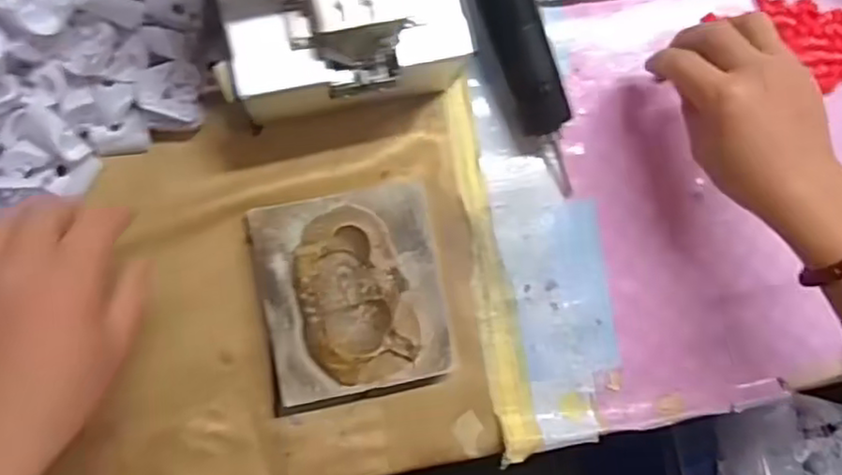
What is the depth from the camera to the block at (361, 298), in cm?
39.7
